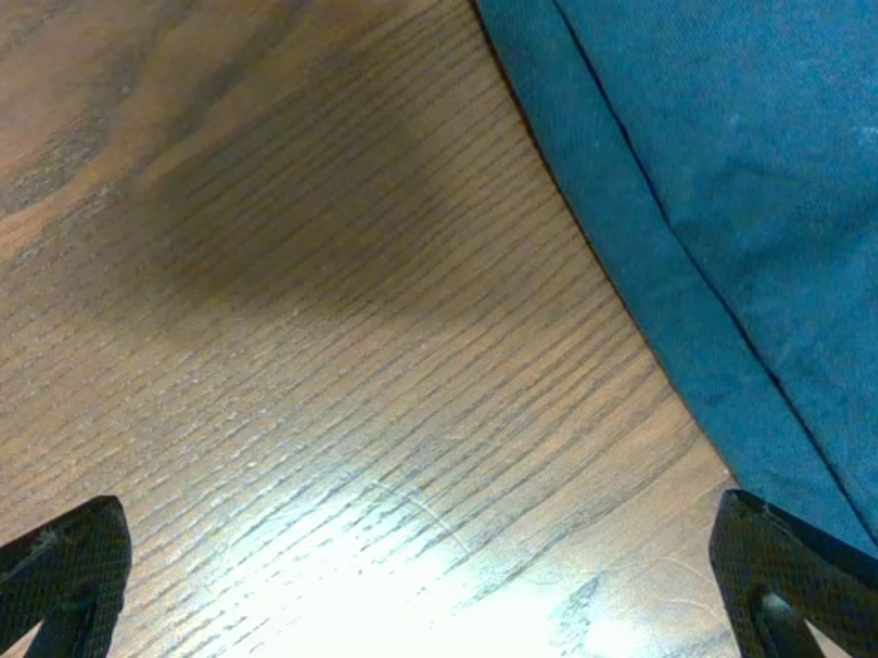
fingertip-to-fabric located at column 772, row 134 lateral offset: right: 11 centimeters
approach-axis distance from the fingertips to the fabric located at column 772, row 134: 12 centimeters
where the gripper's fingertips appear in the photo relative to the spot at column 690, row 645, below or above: above
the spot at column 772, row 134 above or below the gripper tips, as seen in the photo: above
